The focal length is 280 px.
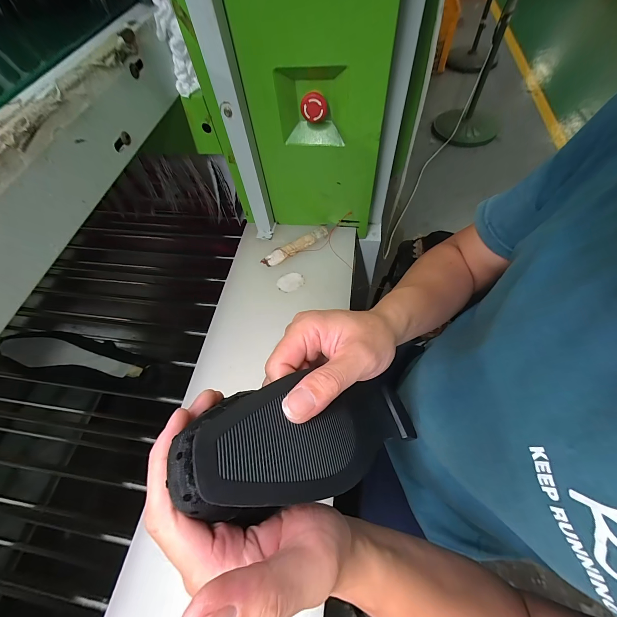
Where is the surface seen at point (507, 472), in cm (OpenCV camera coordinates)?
(15.9, 13.1, 22.2)

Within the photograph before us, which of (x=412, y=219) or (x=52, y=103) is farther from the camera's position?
(x=412, y=219)

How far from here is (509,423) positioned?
0.220 m

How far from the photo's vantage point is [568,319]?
19.3cm

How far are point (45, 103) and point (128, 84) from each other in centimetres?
11.3

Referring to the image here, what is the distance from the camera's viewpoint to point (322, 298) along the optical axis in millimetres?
510

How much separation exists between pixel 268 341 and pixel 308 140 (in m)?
0.333

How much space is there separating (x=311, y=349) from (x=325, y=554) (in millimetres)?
121

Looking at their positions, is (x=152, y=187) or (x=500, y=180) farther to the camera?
(x=500, y=180)

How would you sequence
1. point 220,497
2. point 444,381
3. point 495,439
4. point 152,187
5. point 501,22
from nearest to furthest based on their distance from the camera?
point 220,497 → point 495,439 → point 444,381 → point 152,187 → point 501,22

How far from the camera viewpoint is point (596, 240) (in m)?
0.201

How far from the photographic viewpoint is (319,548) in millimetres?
143

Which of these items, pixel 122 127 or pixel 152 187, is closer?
pixel 122 127

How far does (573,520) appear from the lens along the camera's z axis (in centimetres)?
17.6

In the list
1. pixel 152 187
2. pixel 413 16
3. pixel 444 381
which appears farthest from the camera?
pixel 152 187

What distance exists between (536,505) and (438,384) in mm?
123

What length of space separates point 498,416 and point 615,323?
0.344 feet

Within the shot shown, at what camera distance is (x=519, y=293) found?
0.808 ft

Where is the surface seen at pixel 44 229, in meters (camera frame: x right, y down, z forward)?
(-0.236, -0.070, 0.248)

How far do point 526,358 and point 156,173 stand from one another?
64.8cm

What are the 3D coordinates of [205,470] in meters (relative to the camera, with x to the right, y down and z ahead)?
(-0.051, 0.081, 0.139)

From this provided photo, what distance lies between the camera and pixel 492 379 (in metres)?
0.238

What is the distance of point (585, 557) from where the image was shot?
17.5 centimetres
